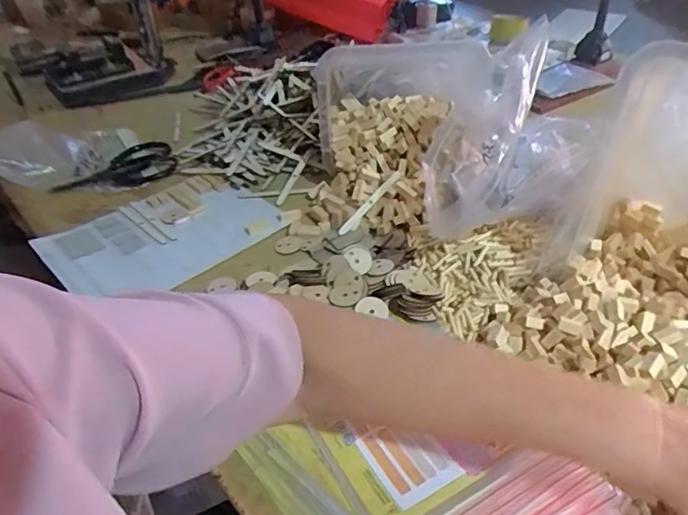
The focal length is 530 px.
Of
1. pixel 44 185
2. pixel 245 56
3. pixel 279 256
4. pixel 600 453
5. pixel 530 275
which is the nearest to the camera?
pixel 600 453

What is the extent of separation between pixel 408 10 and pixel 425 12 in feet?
0.25

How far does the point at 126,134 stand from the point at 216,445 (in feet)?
2.31

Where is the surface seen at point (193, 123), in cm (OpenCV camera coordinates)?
(-26.0, -23.2, 91.4)

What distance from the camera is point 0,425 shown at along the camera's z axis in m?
0.21

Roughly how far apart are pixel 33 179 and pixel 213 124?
28.4cm

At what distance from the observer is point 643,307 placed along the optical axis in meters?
0.52

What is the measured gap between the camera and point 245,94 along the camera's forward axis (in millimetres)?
936

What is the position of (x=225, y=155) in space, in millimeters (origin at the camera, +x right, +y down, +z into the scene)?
(-176, -151, 788)

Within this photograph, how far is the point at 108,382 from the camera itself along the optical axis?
0.794 feet

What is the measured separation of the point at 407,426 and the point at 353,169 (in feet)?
1.49

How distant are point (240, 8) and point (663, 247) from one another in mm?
1168

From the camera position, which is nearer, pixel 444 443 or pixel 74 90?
pixel 444 443

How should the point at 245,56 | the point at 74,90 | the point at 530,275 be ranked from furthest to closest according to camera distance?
1. the point at 245,56
2. the point at 74,90
3. the point at 530,275

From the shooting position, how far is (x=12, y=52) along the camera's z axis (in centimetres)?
127.0

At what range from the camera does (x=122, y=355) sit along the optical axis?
251 mm

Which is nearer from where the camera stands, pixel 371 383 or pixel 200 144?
pixel 371 383

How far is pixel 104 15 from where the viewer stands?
1219 mm

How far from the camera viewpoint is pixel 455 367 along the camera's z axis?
321 millimetres

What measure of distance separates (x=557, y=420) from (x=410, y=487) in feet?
0.49

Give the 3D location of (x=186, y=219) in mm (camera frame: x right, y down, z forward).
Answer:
(-210, -51, 707)

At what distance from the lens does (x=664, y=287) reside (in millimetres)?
556
